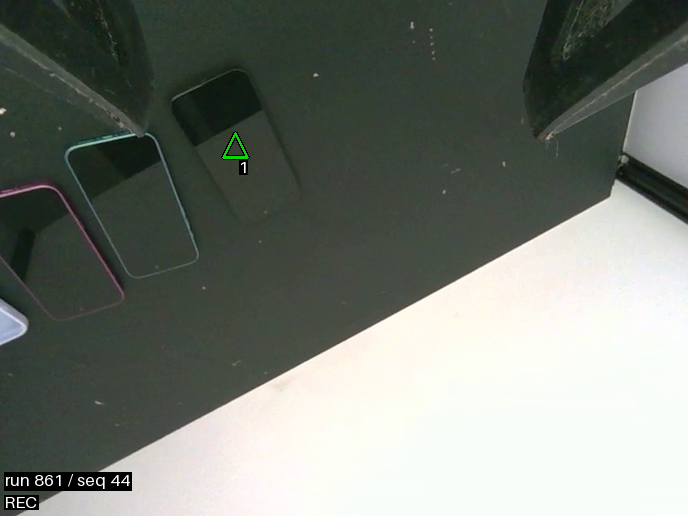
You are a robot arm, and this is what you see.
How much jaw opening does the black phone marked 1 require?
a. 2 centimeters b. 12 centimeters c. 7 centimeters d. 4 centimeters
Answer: c. 7 centimeters
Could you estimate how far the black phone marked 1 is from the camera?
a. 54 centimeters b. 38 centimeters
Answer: b. 38 centimeters
